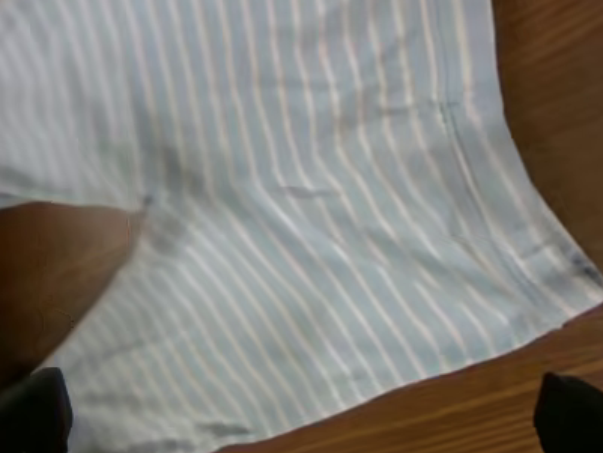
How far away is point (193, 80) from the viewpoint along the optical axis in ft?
0.671

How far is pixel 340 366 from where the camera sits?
0.220m

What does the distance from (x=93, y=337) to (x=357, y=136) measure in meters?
0.166

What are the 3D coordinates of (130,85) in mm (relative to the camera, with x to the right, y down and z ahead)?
(-74, -61, 212)

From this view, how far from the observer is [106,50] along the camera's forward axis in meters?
0.210

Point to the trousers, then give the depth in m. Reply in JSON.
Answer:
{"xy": [290, 172], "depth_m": 0.204}

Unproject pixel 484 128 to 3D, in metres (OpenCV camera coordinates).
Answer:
(0.070, -0.037, 0.182)

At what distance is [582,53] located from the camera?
0.169 m

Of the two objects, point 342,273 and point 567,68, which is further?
point 342,273

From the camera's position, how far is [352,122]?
0.193 m

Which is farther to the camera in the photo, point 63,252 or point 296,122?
point 63,252

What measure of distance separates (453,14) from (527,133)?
0.052 metres

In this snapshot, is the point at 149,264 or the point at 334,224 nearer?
the point at 334,224

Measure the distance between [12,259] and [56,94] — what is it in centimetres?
8.8

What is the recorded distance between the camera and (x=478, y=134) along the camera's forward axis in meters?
0.183

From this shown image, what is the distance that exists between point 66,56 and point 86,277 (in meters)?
0.103

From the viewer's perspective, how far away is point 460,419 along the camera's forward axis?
8.40 inches

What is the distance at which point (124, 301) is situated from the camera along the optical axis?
9.42 inches
